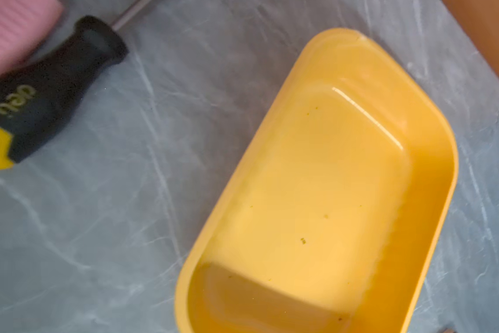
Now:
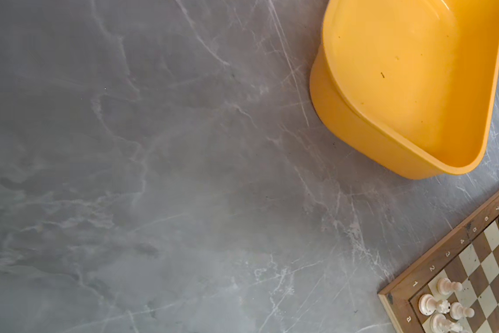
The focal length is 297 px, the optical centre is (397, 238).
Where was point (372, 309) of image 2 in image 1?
out of view
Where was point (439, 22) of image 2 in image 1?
[391, 163]
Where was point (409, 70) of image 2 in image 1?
[340, 227]
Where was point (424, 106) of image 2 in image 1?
[354, 264]
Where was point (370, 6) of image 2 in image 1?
[300, 163]
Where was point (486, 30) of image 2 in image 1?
[434, 189]
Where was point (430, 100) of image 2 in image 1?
[362, 257]
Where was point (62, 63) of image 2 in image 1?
out of view
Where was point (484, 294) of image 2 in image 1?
out of view
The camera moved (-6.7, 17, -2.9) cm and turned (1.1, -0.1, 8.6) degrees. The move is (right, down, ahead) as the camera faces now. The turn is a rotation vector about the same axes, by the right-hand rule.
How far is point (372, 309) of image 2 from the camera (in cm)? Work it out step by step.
In image 1: out of view, so can't triangulate
Estimated depth ≈ 26.6 cm
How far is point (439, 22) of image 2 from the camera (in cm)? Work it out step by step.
In image 1: (391, 163)
Lens distortion: small, but non-square pixels can throw off triangulation
Estimated depth ≈ 35.0 cm
